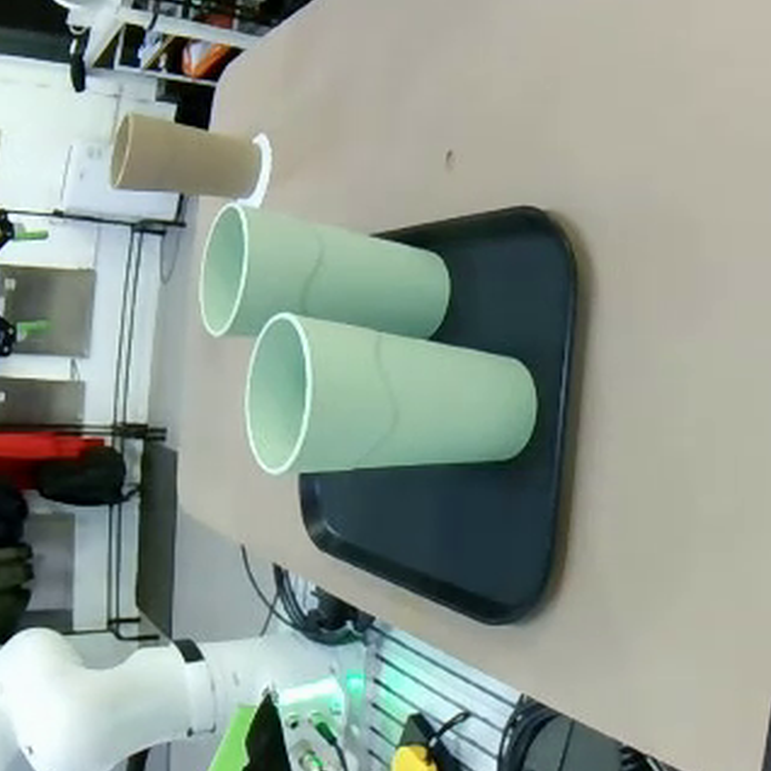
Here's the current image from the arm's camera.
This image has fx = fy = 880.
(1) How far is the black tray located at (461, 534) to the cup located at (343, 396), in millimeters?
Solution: around 184 mm
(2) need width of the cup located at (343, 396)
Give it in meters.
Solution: around 0.071 m
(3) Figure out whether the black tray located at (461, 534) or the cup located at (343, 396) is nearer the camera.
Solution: the cup
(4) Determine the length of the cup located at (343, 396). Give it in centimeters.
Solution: around 17.3 cm
